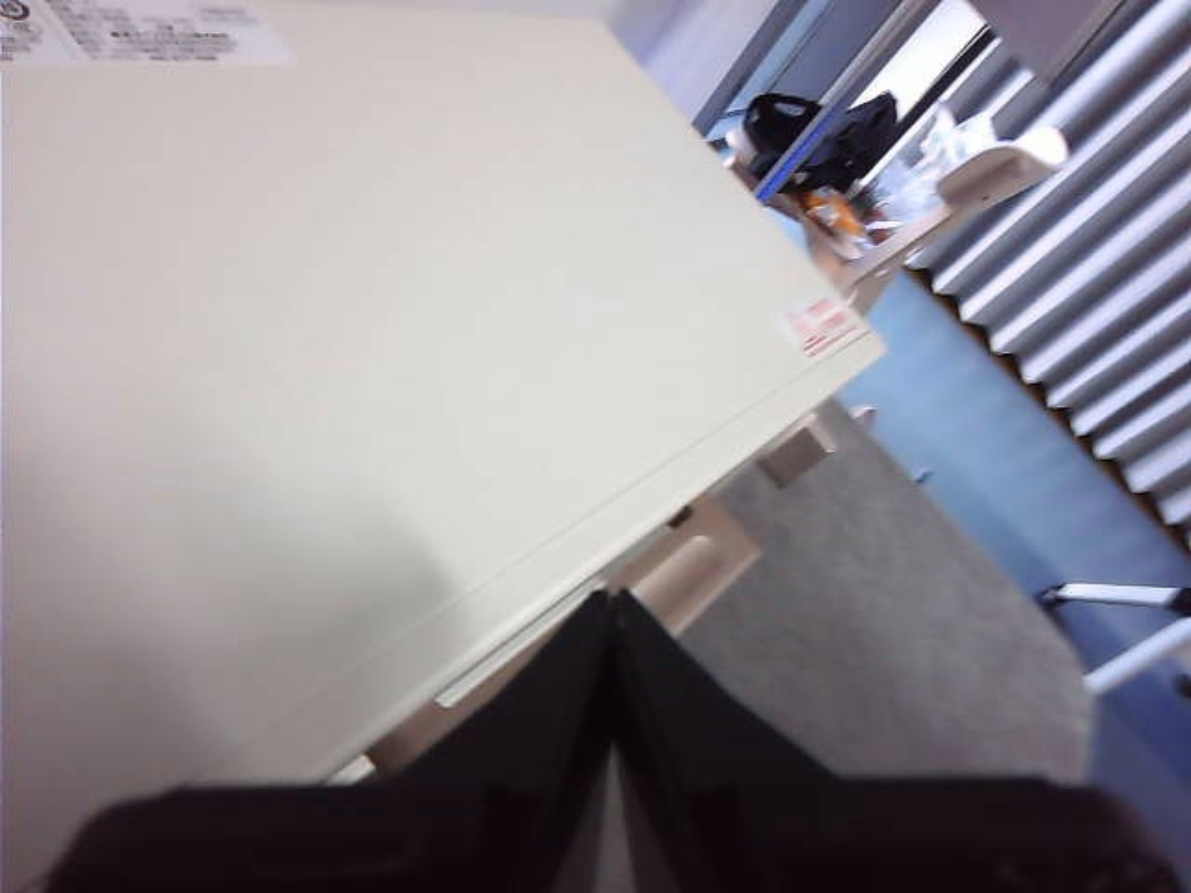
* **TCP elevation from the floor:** 26.0 centimeters
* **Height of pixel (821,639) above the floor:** 0.0 centimeters
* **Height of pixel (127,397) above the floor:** 20.4 centimeters
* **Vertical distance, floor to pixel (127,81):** 20.5 centimeters
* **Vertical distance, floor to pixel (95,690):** 20.3 centimeters
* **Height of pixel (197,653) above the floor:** 20.3 centimeters
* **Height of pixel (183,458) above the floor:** 20.3 centimeters
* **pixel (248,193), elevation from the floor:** 20.5 centimeters
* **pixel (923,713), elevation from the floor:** 0.0 centimeters
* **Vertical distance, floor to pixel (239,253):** 20.4 centimeters
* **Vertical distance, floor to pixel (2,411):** 20.3 centimeters
